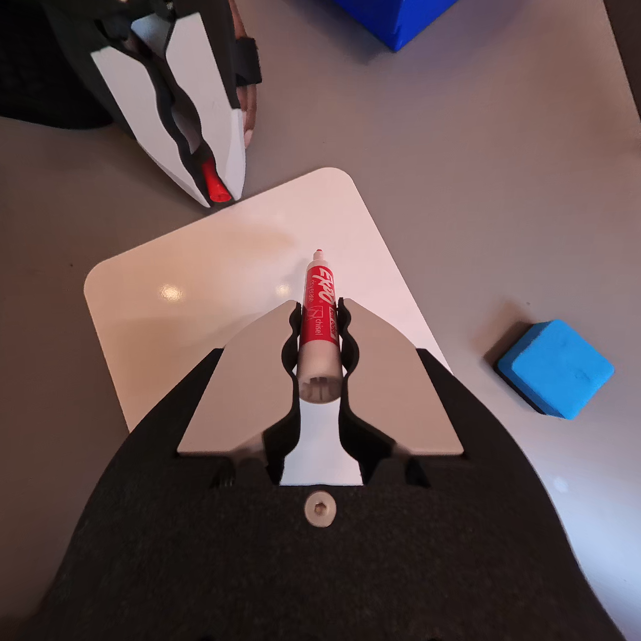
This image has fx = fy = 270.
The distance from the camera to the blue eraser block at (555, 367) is eighteen centimetres.
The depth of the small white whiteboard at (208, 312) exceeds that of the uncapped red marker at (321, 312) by nine centimetres.
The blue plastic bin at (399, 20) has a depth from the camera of twenty-one centimetres.
